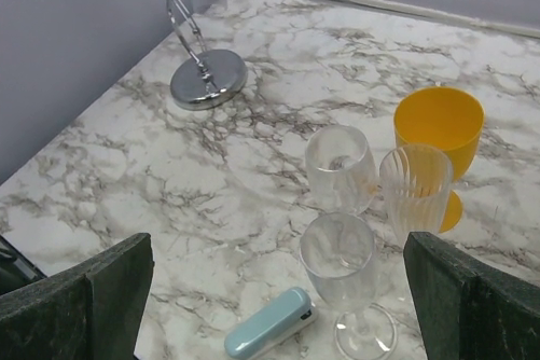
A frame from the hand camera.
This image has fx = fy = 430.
Look at the blue case near x=288, y=314: is the yellow goblet near x=441, y=118 to its left or its right in the photo?
right
In screen terms, is the blue case near x=288, y=314 up or down from the yellow goblet near x=441, y=118?
down
